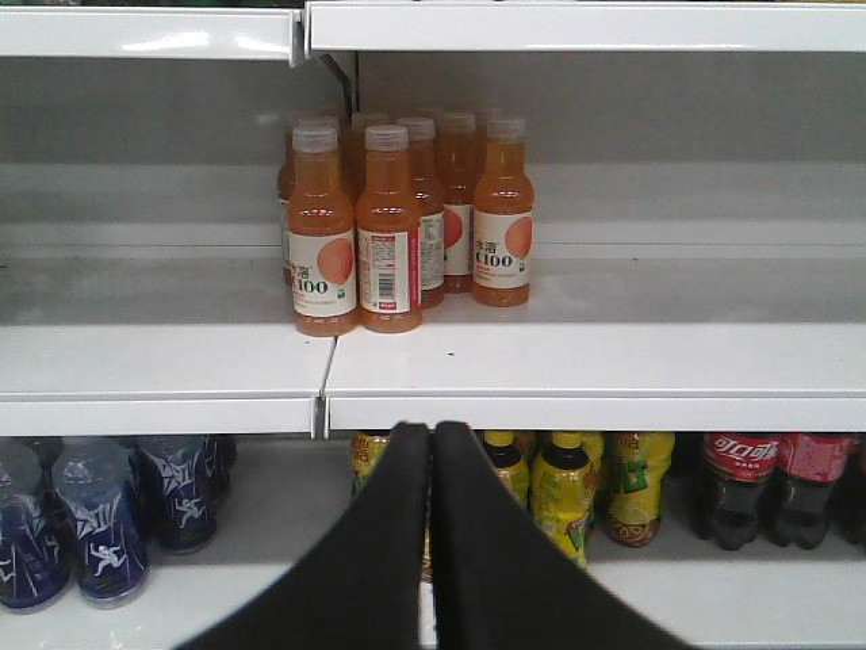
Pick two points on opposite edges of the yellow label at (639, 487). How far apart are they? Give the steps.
Physical size ≈ 5.8 cm
Edge pixels: (609, 486), (660, 489)
Apparent size = √((660 − 609)² + (489 − 486)²) = 51 px
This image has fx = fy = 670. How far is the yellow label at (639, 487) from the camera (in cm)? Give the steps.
Distance = focal length × physical size / apparent size = 670 × 5.8 / 51 = 76.2 cm
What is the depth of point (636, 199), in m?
0.863
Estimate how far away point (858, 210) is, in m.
0.865
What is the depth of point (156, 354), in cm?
63.3
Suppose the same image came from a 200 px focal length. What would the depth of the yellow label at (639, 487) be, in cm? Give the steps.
Distance = focal length × physical size / apparent size = 200 × 5.8 / 51 = 22.7 cm
